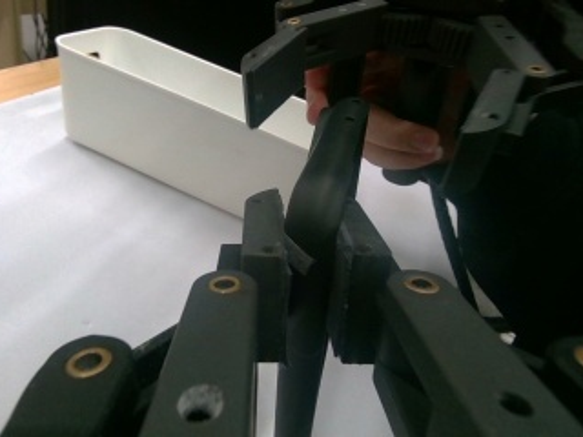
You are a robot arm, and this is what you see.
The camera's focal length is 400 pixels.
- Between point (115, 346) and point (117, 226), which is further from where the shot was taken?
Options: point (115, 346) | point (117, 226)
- point (117, 226)
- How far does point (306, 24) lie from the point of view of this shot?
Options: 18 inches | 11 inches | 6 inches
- 6 inches
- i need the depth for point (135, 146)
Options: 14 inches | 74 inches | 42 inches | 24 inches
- 14 inches
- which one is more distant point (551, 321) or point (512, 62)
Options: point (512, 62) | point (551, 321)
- point (551, 321)
